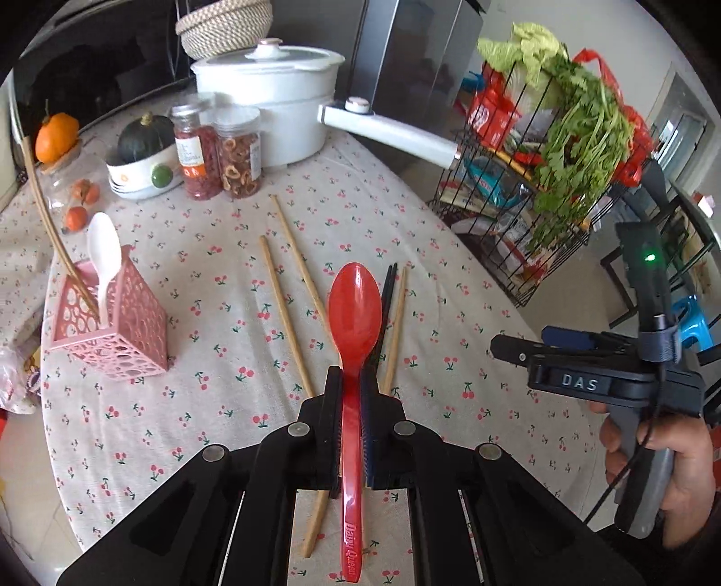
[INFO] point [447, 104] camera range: 97.8 cm
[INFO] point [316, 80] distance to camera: 28.1 cm
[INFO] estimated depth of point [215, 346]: 23.8 cm
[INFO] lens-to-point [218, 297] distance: 26.6 cm
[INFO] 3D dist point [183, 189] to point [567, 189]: 54.0 cm
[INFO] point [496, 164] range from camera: 37.6 cm
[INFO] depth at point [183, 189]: 34.0 cm
